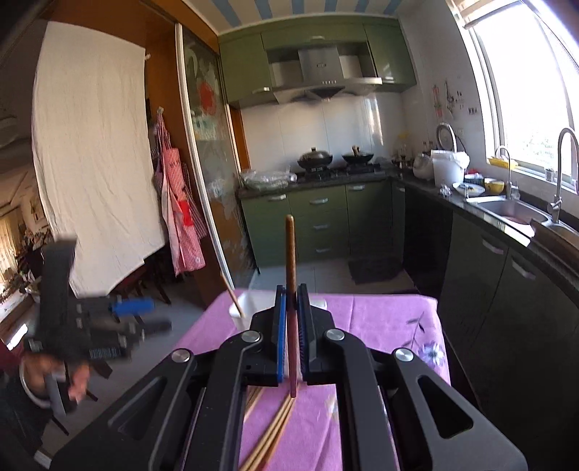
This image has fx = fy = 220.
Query: Which is further into the scene, the spot at (203, 279) or the spot at (271, 348)?
Result: The spot at (203, 279) is the more distant one.
Query: Which is further into the scene, the spot at (223, 101) or the spot at (333, 358)?
Result: The spot at (223, 101) is the more distant one.
Query: Which is further into the scene, the spot at (113, 225) or the spot at (262, 175)?
Result: The spot at (262, 175) is the more distant one.
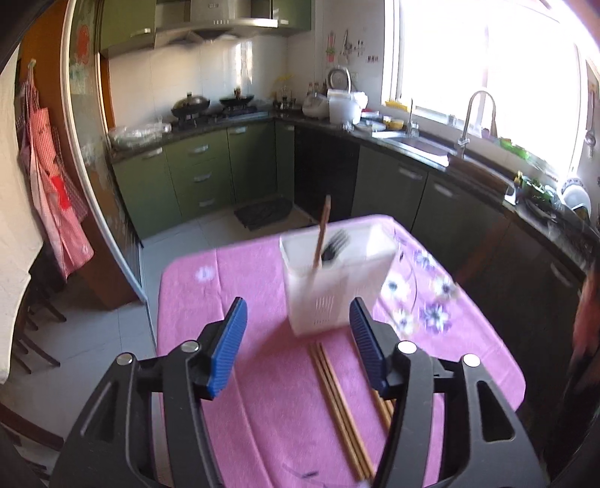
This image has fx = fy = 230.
Query: Which is further into the scene, the spot at (448, 221) or the spot at (387, 57)?
Result: The spot at (387, 57) is the more distant one.
Query: Which is further into the scene, the spot at (195, 70) or the spot at (265, 430)?
Result: The spot at (195, 70) is the more distant one.
Query: Which is further into the scene, the spot at (426, 308) or the spot at (160, 126)?
Result: The spot at (160, 126) is the more distant one.
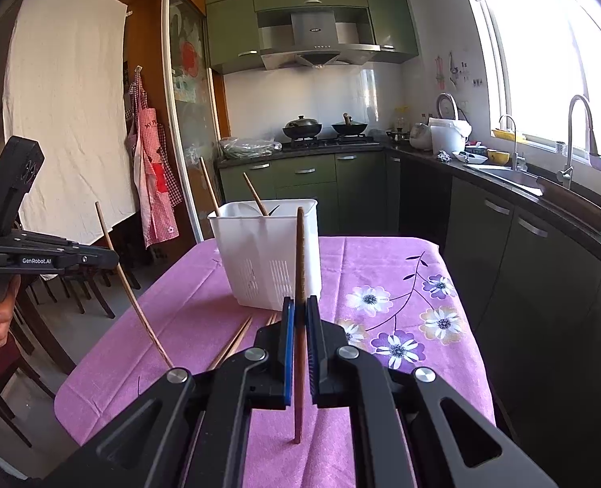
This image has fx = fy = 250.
Query: Which is further into the scene, the spot at (185, 291) or the spot at (207, 207)?
Result: The spot at (207, 207) is the more distant one.
Query: Which is further into the scene, the spot at (279, 56) or the spot at (182, 282)?
Result: The spot at (279, 56) is the more distant one.
Query: Which is further into the scene, the spot at (262, 138) or the spot at (187, 307)?
Result: The spot at (262, 138) is the more distant one.
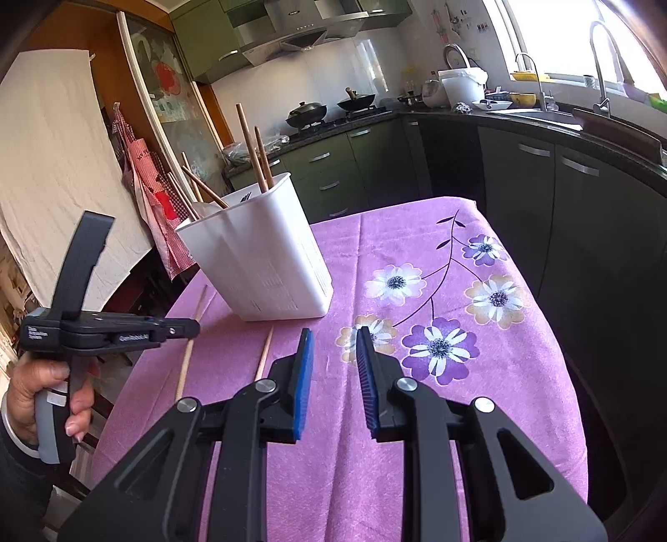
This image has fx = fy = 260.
Query: Which is further into the scene, the spot at (447, 74) or the spot at (486, 253)?
Result: The spot at (447, 74) is the more distant one.
Query: Which is further into the scene, the spot at (474, 224) or the spot at (499, 89)?
Result: The spot at (499, 89) is the more distant one.
Query: Which is further into the scene, the spot at (457, 319) or the spot at (254, 63)?
Result: The spot at (254, 63) is the more distant one.
